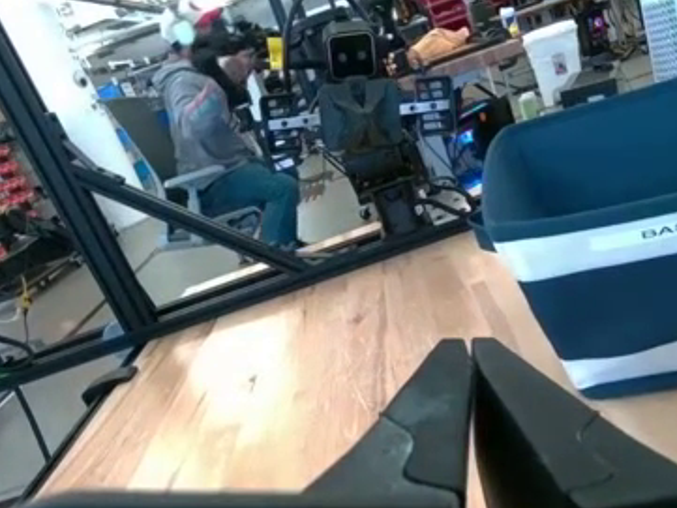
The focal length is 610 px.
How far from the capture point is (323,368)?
0.537 metres

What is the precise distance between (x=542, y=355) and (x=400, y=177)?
0.358m

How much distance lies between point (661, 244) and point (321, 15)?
43.7cm

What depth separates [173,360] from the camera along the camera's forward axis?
2.310ft

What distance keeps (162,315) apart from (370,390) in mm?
467

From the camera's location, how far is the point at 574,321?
322 mm

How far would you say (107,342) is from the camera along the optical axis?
32.87 inches

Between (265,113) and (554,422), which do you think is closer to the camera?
(554,422)

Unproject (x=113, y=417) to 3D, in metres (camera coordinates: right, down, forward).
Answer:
(-0.217, 0.159, 0.619)

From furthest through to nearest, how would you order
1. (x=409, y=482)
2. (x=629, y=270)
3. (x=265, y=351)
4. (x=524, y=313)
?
(x=265, y=351), (x=524, y=313), (x=629, y=270), (x=409, y=482)

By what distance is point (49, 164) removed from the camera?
2.508 ft

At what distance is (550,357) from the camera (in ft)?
1.359

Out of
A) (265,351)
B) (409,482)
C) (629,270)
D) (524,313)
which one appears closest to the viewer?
(409,482)

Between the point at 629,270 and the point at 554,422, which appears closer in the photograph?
the point at 554,422

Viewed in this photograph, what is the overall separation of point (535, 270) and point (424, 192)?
0.468m

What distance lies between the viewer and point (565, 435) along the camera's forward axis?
66mm

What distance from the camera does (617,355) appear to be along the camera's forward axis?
33.0 cm

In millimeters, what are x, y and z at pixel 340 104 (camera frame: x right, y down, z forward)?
(4, -139, 575)

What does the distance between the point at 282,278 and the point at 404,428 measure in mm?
730

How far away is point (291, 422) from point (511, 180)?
243 millimetres

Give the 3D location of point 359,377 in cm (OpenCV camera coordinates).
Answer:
(1.8, 10.0, 49.2)

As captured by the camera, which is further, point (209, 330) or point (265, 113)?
point (209, 330)

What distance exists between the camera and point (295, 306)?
717mm
